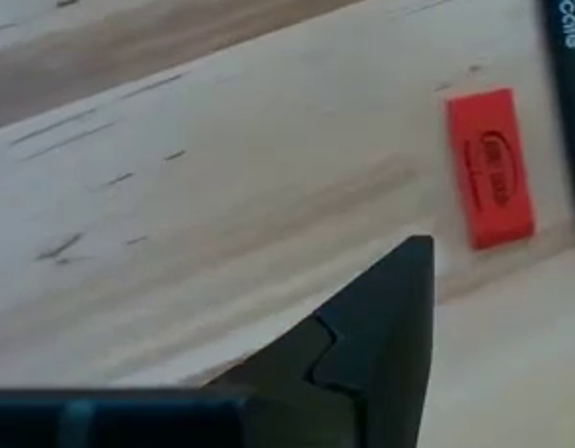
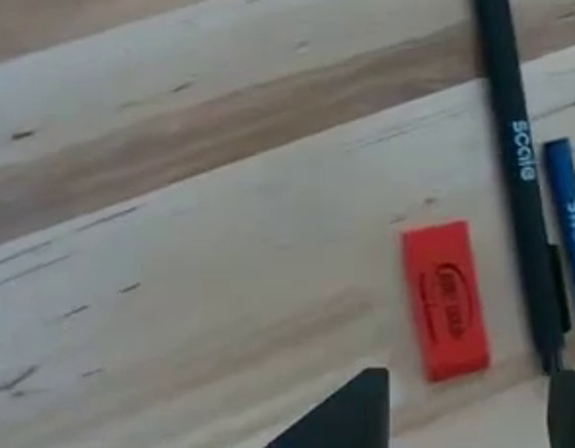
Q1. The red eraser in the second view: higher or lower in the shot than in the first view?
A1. Lower

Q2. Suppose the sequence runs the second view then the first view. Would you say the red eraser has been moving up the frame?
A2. Yes

